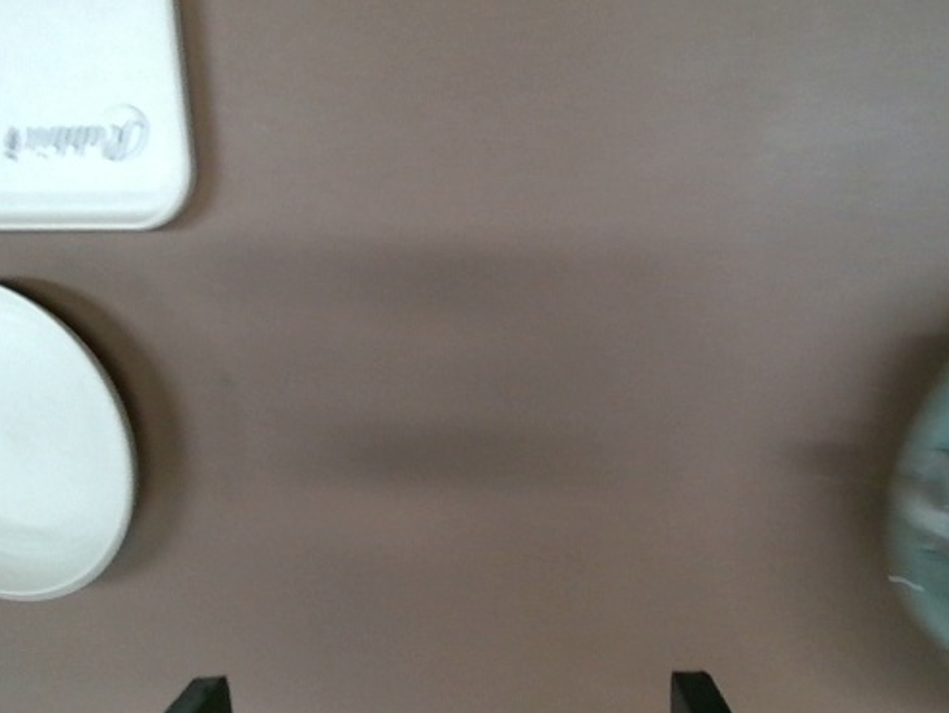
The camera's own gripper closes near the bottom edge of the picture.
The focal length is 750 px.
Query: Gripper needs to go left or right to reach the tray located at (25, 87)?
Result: Left.
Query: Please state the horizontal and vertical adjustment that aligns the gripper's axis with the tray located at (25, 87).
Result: Left by 9.3 inches, up by 8.0 inches.
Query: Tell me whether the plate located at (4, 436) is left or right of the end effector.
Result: Left.
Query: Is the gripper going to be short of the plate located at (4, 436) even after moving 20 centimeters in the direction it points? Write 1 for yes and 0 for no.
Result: 1
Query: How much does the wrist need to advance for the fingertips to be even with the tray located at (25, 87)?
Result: Around 9.8 inches.
